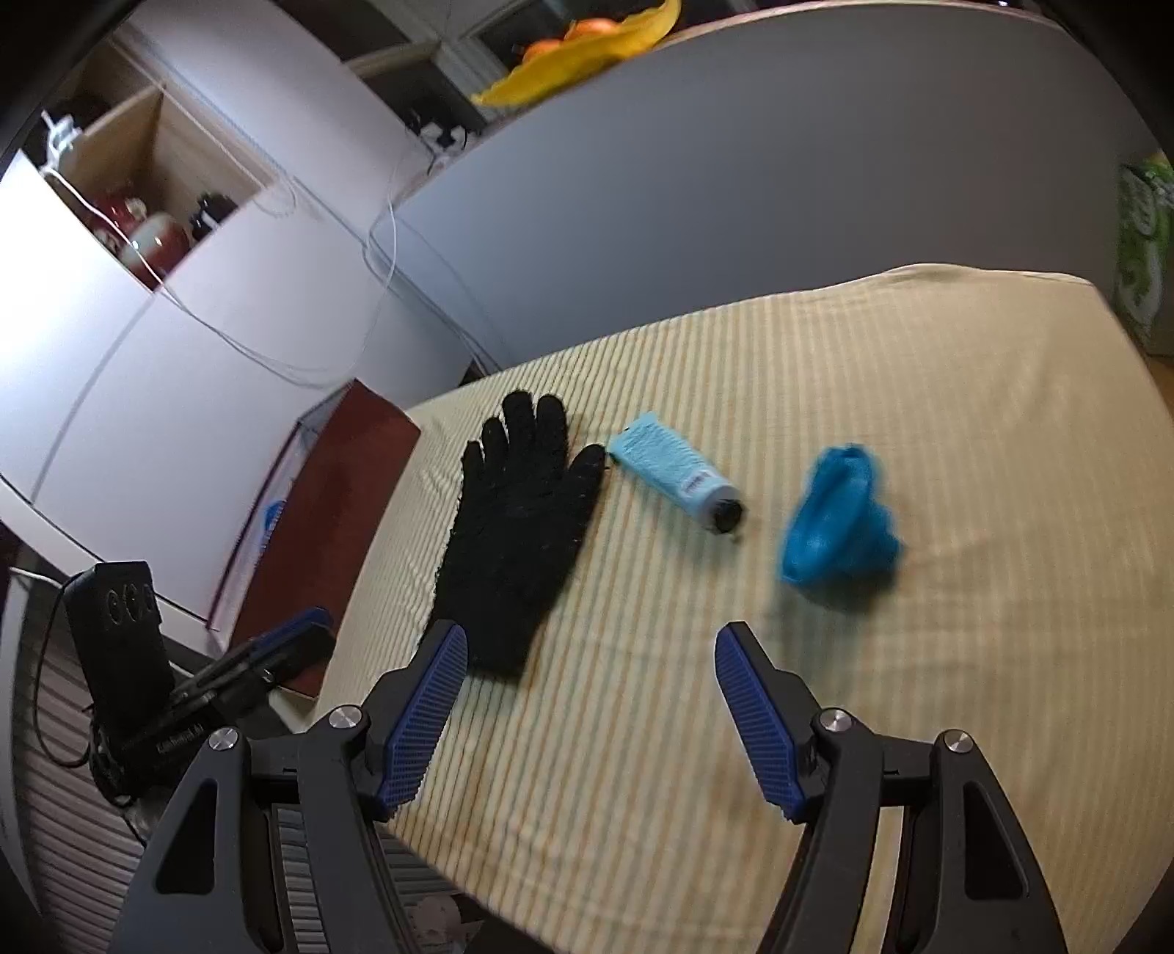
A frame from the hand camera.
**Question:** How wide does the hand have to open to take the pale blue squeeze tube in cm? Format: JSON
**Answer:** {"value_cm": 2.8}

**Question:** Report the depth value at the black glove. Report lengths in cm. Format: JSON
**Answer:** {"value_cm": 27.5}

